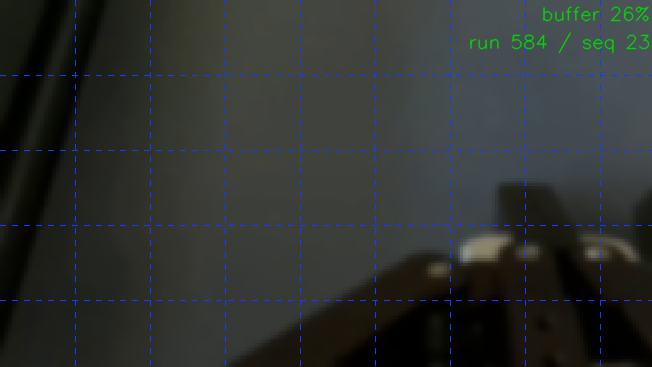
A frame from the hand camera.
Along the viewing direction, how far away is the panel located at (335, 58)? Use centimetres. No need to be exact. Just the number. 20
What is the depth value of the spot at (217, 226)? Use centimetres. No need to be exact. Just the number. 18
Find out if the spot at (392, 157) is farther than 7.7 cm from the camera yes
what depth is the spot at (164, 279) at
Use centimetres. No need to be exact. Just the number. 17
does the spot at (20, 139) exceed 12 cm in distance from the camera yes
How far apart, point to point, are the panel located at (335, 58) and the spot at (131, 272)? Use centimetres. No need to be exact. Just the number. 9
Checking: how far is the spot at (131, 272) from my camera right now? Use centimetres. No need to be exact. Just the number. 17
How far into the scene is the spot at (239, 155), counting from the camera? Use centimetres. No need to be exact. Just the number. 19
